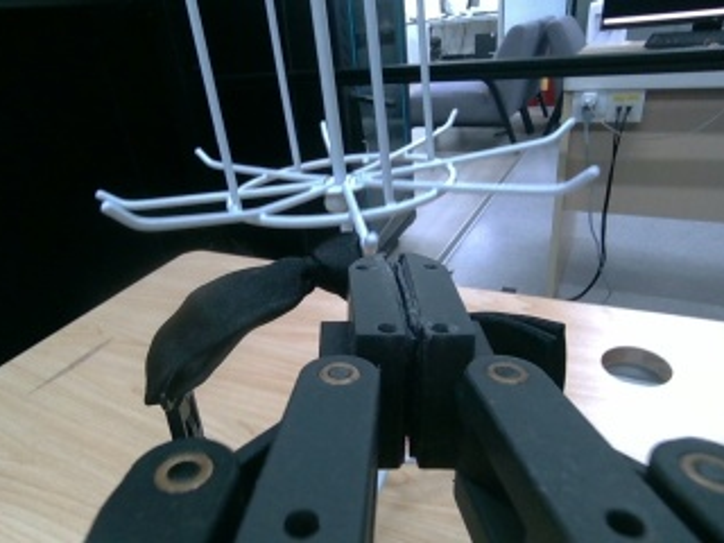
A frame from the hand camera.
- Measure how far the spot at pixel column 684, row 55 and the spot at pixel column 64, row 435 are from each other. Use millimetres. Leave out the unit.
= 1106
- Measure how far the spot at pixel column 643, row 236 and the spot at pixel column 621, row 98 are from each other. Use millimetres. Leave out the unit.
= 924
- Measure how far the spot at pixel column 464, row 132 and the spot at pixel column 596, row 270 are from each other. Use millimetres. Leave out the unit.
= 2251
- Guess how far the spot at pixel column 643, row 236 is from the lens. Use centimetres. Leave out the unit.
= 197.6
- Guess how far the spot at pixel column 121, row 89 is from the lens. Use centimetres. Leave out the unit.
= 124.0
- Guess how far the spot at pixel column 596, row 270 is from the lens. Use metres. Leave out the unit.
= 1.765
